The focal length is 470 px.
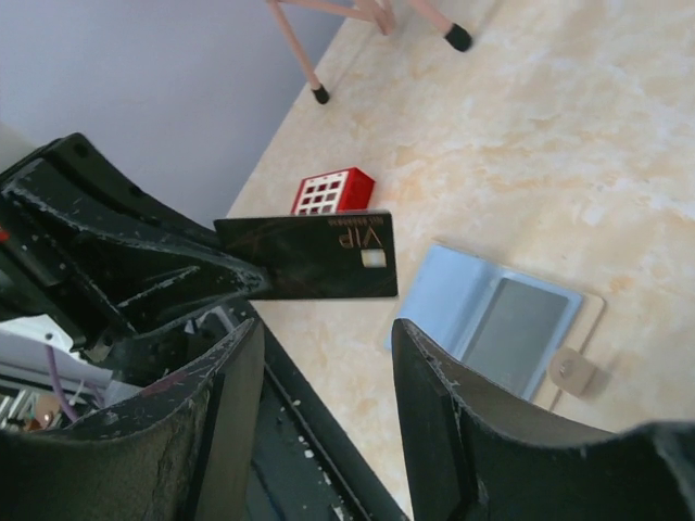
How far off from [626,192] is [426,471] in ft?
0.936

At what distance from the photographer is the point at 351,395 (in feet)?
1.344

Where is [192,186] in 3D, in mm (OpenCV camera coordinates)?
(-255, -122, 770)

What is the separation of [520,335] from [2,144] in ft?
1.022

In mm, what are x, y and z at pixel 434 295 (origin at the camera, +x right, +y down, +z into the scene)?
(70, 28, 376)

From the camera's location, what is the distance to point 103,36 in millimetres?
632

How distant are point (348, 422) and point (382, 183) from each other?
24.4 centimetres

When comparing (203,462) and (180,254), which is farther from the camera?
(180,254)

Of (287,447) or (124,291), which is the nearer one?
(124,291)

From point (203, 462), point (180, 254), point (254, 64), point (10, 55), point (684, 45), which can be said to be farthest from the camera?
point (254, 64)

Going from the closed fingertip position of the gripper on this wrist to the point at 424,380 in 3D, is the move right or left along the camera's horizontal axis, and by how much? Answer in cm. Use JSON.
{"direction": "right", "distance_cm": 2.2}

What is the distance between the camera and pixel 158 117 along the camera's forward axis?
703mm

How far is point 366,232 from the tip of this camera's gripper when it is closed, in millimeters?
67

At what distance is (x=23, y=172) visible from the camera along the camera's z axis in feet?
0.656

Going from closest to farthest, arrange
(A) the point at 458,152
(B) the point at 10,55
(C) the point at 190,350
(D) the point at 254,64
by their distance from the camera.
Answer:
(A) the point at 458,152 < (C) the point at 190,350 < (B) the point at 10,55 < (D) the point at 254,64

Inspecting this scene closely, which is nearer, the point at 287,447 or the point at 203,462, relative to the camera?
the point at 203,462

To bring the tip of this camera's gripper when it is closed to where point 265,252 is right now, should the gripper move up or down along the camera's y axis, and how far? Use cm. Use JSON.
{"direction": "up", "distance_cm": 2.5}

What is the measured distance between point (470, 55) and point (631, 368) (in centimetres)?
34.9

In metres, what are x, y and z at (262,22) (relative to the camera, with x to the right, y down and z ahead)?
(-0.132, -0.368, 0.721)

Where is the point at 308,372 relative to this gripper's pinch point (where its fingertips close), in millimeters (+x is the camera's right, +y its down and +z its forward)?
(-32, 89, 312)

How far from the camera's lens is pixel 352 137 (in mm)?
581

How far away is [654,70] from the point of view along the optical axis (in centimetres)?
33.1

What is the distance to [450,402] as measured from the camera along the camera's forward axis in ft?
0.273

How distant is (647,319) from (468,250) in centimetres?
14.1

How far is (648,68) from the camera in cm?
33.5

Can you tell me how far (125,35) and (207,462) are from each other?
2.361 ft

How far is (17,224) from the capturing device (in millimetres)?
201
